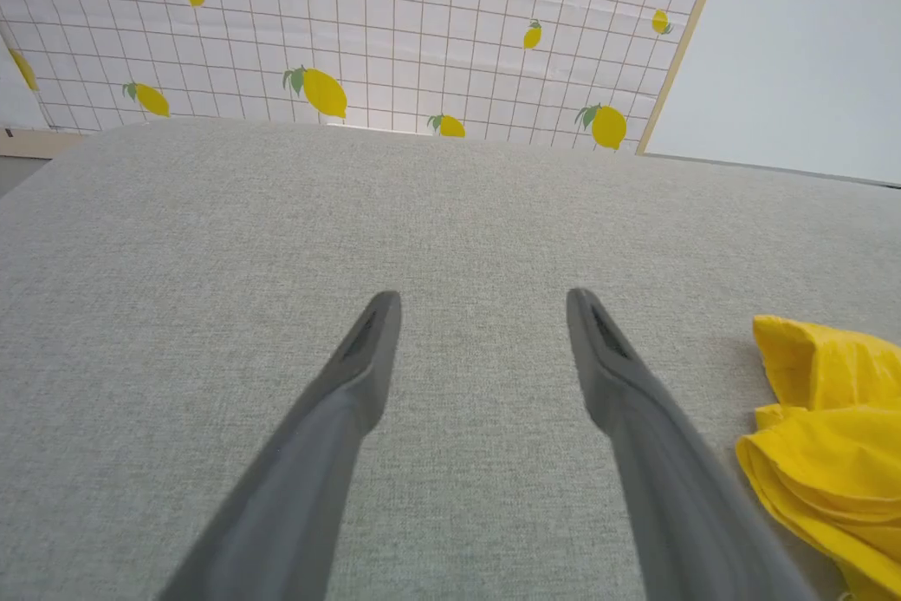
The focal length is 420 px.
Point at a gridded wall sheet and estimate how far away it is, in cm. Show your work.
Pixel: (521, 60)
Opposite edges: (29, 65), (669, 65)
Span in pixels = 669 − 29 = 640 px
Real span ≈ 122.1 cm
Depth = focal length × real span ÷ span in pixels = 420 × 122.1 ÷ 640 = 80.1 cm
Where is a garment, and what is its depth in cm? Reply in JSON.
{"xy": [882, 454], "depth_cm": 15.4}
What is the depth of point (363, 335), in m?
0.092
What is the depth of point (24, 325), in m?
0.188
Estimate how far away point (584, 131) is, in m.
0.904
